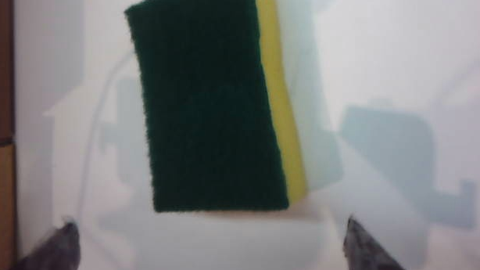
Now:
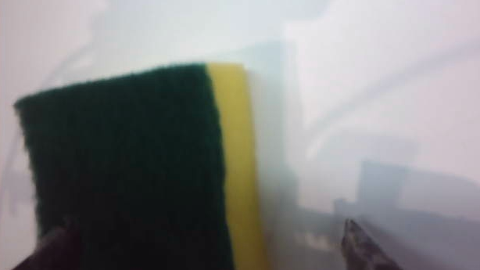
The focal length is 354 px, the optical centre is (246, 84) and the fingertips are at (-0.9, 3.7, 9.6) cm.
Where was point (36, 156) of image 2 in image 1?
[139, 45]
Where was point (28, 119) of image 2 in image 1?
[133, 21]
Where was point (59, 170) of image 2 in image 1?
[155, 52]
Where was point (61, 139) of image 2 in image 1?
[156, 31]
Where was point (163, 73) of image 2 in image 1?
out of view
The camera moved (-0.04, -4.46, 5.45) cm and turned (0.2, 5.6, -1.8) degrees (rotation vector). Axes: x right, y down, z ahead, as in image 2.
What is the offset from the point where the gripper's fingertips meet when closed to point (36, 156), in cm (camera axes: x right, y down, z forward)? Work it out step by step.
In image 1: (139, 45)
Lens distortion: small
With the camera's turn undone = (139, 45) rotated by (-0.2, -5.6, 1.8) degrees = (101, 41)
Shift in y = 41 − 156 = -115 px
Pixels from centre = 41 − 84 = -43 px
Depth = (focal length × move down − pixels from centre × move ahead) ÷ shift = (354 × (-4.46) − (-43) × 5.45) ÷ (-115) = (-1578.84 − (-234.35)) ÷ (-115) = -1344.49 ÷ (-115) = 11.7 cm
Right of the camera = (x − centre x) × depth ÷ focal length = (36 − 246) × 11.7 ÷ 354 = -6.9 cm
Down from the camera = (y − centre y) × depth ÷ focal length = (156 − 84) × 11.7 ÷ 354 = 2.4 cm
From the fingertips = (right, down, depth) − fingertips = (-6.9, 2.4, 11.7) − (-0.9, 3.7, 9.6) = (-6.0, -1.3, 2.1) cm
Between the fingers? no
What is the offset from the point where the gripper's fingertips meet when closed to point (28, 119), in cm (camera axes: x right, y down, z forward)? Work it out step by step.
In image 1: (133, 21)
Lens distortion: small
With the camera's turn undone = (133, 21) rotated by (-0.2, -5.6, 1.8) degrees = (96, 16)
Shift in y = 16 − 119 = -103 px
Pixels from centre = 16 − 84 = -68 px
Depth = (focal length × move down − pixels from centre × move ahead) ÷ shift = (354 × (-4.46) − (-68) × 5.45) ÷ (-103) = (-1578.84 − (-370.6)) ÷ (-103) = -1208.24 ÷ (-103) = 11.7 cm
Right of the camera = (x − centre x) × depth ÷ focal length = (28 − 246) × 11.7 ÷ 354 = -7.2 cm
Down from the camera = (y − centre y) × depth ÷ focal length = (119 − 84) × 11.7 ÷ 354 = 1.2 cm
From the fingertips = (right, down, depth) − fingertips = (-7.2, 1.2, 11.7) − (-0.9, 3.7, 9.6) = (-6.3, -2.5, 2.1) cm
Between the fingers? no
